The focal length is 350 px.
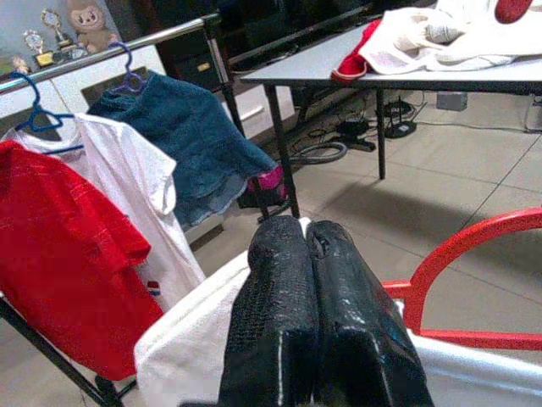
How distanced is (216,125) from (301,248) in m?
0.696

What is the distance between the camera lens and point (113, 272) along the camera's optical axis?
63.9 centimetres

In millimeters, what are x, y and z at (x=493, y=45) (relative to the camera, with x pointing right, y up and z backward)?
(387, 278, -597)

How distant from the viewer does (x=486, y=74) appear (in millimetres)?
571

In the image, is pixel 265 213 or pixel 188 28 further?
pixel 265 213

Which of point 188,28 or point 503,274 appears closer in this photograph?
point 188,28

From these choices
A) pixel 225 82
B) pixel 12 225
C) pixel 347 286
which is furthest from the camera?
pixel 225 82

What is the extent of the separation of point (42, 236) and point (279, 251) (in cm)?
69.0

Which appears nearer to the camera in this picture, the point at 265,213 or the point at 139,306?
the point at 139,306

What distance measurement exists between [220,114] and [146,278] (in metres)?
0.394

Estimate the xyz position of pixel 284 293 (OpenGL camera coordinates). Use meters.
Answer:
(0.002, -0.016, -0.062)

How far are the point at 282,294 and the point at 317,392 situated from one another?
19 millimetres

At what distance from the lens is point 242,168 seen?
2.598 feet

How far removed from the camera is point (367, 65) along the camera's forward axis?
0.722 m

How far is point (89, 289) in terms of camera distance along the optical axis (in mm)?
682

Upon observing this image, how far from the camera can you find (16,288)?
683 mm

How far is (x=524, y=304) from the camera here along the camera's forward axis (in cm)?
89.2

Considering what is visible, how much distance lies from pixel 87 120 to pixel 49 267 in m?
0.290

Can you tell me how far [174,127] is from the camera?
28.86 inches

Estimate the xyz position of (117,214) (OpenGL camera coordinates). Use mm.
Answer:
(-278, -19, -619)

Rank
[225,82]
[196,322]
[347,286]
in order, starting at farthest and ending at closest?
[225,82] > [196,322] > [347,286]

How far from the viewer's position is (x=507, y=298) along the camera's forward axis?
913 millimetres

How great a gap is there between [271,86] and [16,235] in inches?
27.07
